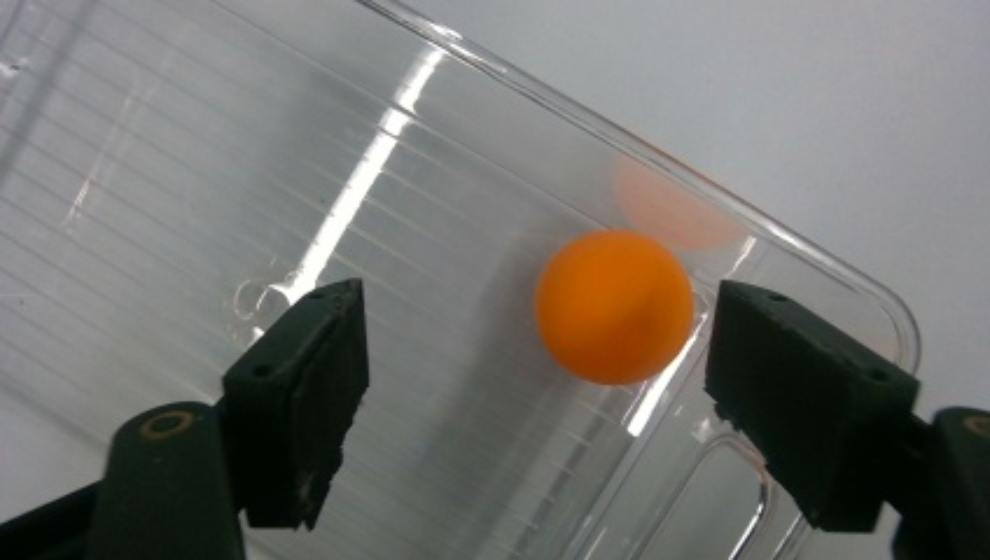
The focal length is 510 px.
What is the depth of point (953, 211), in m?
0.16
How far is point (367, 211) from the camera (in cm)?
16.6
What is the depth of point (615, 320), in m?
0.12
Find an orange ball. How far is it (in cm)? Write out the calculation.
Pixel: (612, 306)
Edge pixels: (535, 308), (694, 308)
Size in the image = 694 − 535 = 159 px
True size ≈ 4.0 cm
Depth = focal length × true size / size in the image = 510 × 4.0 / 159 = 12.8 cm
